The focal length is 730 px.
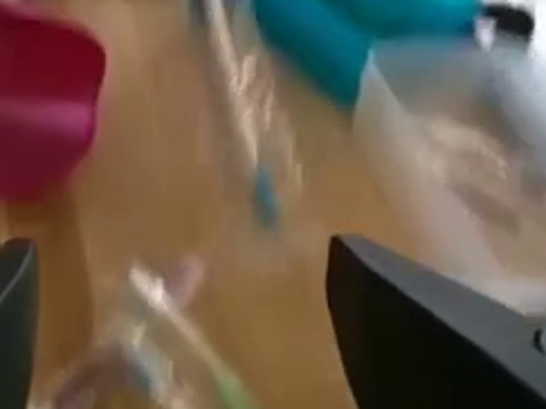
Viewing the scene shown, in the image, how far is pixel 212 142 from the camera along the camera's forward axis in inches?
19.47

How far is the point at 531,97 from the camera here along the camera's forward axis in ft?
1.76

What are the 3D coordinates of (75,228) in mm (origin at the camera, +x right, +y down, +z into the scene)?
(-116, 14, 420)

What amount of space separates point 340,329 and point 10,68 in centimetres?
40.8

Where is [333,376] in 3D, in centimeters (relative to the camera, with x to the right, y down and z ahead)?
(2.9, 9.0, 40.9)

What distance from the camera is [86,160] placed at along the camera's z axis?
1.492 ft

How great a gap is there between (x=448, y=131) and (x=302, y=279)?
0.510 feet

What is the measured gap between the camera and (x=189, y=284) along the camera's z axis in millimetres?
406

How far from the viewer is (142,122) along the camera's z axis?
1.606 ft

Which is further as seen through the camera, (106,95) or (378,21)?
(378,21)

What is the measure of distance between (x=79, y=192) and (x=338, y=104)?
0.21m

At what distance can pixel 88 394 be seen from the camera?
0.36m

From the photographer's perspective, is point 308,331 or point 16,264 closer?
point 16,264

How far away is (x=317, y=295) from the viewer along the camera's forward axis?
43.9 centimetres

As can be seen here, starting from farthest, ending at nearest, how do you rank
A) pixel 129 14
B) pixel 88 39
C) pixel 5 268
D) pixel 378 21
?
pixel 378 21
pixel 129 14
pixel 88 39
pixel 5 268

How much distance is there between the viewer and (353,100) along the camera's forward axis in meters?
0.54

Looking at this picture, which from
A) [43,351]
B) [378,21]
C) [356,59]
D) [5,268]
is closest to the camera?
[5,268]

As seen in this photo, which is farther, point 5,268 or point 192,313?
point 192,313

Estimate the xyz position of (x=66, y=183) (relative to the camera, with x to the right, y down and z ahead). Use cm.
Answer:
(-12.8, -1.3, 43.8)

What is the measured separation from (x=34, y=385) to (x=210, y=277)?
11.8cm

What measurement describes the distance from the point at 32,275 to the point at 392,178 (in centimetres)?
40.3

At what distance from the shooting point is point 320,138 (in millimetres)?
525

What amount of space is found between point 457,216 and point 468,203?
0.09 metres
